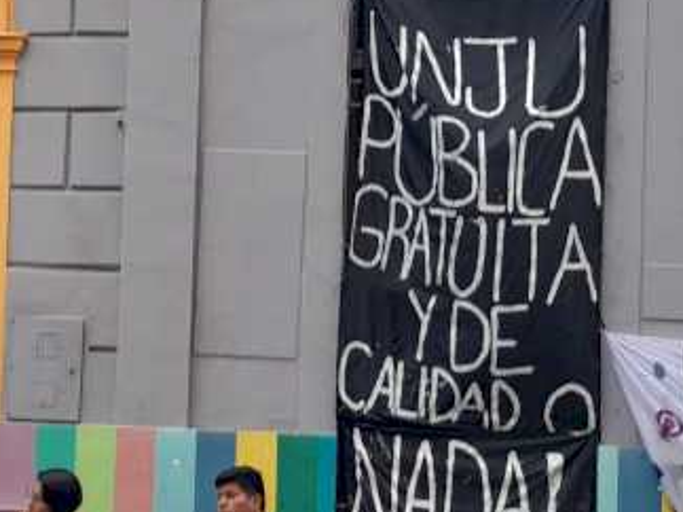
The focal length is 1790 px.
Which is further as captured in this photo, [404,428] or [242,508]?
[404,428]

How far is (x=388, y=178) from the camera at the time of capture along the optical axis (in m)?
10.9

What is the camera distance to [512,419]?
35.3 ft

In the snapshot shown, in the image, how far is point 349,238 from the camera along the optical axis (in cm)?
1090

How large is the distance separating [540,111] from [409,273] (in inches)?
49.2

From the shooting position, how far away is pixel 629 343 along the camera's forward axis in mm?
10625

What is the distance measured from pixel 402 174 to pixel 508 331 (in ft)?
3.73

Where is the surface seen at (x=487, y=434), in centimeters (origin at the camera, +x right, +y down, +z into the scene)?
(86, 106, 1077)

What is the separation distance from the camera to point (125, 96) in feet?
36.1

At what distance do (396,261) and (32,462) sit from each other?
253 cm

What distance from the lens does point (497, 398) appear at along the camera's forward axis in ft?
35.3

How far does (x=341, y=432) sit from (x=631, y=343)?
1.78 m

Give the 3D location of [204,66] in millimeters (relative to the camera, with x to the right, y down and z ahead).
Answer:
(-843, -1160, 10988)

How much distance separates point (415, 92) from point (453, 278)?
1152mm

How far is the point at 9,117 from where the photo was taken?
36.5ft

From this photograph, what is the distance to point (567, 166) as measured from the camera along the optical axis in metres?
10.9

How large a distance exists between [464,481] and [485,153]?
1.97 m

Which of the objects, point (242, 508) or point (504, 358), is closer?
point (242, 508)

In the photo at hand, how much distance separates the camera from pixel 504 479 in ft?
35.1

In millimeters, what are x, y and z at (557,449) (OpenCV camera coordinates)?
(1265, 1141, 10685)
